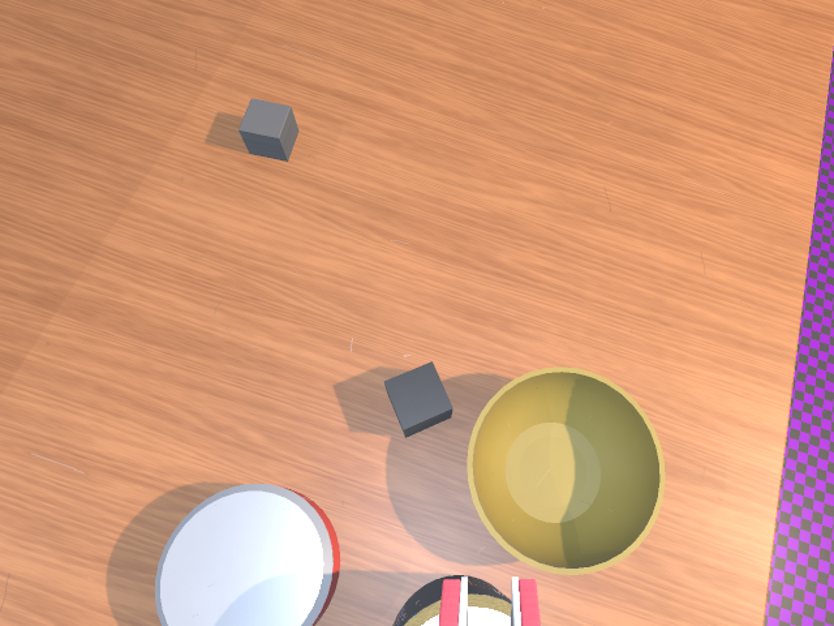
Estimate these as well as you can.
How much left-right adjustment before the fingers are lined up with the bowl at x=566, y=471? 4.7 cm to the right.
how much further forward from the gripper tips to the block at x=418, y=399 19.6 cm.
to point at the cube at x=269, y=129 how must the gripper move in left right and up down 14.7 cm to the left / 10.4 cm up.
What's the approach-axis offset to the bowl from the fingertips? 20.1 cm.
Forward distance along the tool axis, fingertips to the can at x=249, y=561? 13.4 cm.
what's the forward distance to the cube at x=269, y=129 from the fingertips along the tool axis 30.1 cm.
I want to know the distance between the gripper fingertips and pixel x=696, y=372. 29.2 cm.
